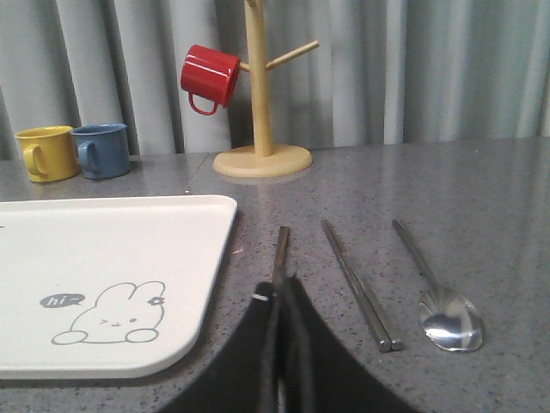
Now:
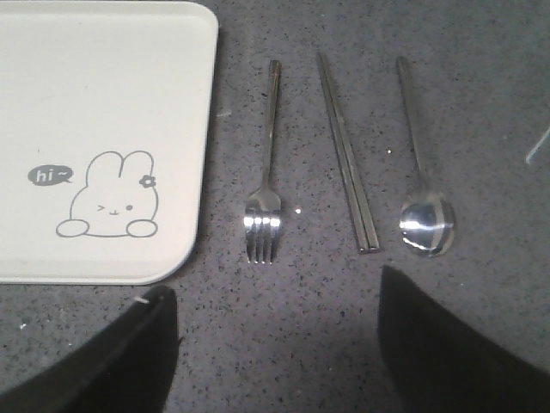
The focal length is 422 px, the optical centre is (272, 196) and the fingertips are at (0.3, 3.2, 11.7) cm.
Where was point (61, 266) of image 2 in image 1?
[46, 367]
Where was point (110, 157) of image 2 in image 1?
[124, 286]
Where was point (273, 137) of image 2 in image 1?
[283, 267]
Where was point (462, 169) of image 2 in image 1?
[476, 285]
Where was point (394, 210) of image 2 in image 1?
[413, 316]
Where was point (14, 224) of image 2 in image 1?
[11, 336]
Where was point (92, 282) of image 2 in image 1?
[76, 375]
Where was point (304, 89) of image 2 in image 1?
[311, 240]
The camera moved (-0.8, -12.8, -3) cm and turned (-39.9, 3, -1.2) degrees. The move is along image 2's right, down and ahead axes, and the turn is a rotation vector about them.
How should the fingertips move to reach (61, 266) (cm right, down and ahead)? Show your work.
In image 1: (46, 367)
Lens distortion: small
Without the rotation = (46, 367) rotated by (39.9, -3, 1.2) degrees = (22, 55)
Parallax in y = 55 - 266 = -211 px
Pixels from centre = 55 - 196 = -141 px
Depth = (focal length * move down - pixels from centre * move ahead) / parallax = (422 * (-12.8) - (-141) * (-3)) / (-211) = (-5401.6 - 423) / (-211) = -5824.6 / (-211) = 27.6 cm
Right of the camera ~ -13.6 cm
Down from the camera ~ 4.5 cm
Offset = (right, down, depth) - fingertips = (-13.6, 4.5, 27.6) - (0.3, 3.2, 11.7) = (-13.9, 1.3, 15.9) cm
Between the fingers? no
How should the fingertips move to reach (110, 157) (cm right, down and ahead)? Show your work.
In image 1: (124, 286)
Lens distortion: small
Without the rotation = (124, 286) rotated by (39.9, -3, 1.2) degrees = (81, -33)
Parallax in y = -33 - 157 = -190 px
Pixels from centre = -33 - 196 = -229 px
Depth = (focal length * move down - pixels from centre * move ahead) / parallax = (422 * (-12.8) - (-229) * (-3)) / (-190) = (-5401.6 - 687) / (-190) = -6088.6 / (-190) = 32.0 cm
Right of the camera = (x - centre x) * depth / focal length = (110 - 272) * 32.0 / 422 = -12.3 cm
Down from the camera = (y - centre y) * depth / focal length = (157 - 196) * 32.0 / 422 = -3.0 cm
Offset = (right, down, depth) - fingertips = (-12.3, -3.0, 32.0) - (0.3, 3.2, 11.7) = (-12.6, -6.2, 20.3) cm
Between the fingers? no
